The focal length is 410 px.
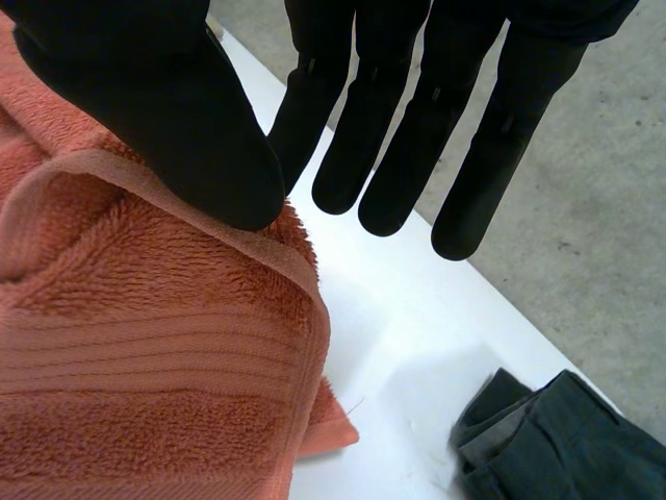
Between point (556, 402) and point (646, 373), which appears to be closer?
point (556, 402)

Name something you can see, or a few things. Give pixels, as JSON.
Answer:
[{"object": "towel", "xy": [135, 364]}]

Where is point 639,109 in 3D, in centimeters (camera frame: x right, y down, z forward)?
(36.0, -15.9, 47.1)

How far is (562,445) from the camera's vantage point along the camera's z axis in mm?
258

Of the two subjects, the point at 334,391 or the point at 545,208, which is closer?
the point at 334,391

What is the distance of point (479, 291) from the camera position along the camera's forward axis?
0.541 meters

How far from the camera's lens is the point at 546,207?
53.9 centimetres

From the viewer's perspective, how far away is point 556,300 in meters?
0.559

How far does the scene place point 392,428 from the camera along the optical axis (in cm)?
26.5

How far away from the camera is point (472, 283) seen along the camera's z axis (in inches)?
21.53

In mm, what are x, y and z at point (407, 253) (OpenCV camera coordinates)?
(91, 8, 482)

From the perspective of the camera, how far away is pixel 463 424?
30.2 centimetres

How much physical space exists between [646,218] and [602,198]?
0.053 meters

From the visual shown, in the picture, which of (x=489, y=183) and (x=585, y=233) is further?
(x=585, y=233)

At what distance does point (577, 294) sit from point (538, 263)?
0.207 ft

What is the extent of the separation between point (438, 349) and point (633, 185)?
0.338m

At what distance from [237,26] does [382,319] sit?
1.954 ft

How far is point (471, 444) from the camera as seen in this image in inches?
10.31
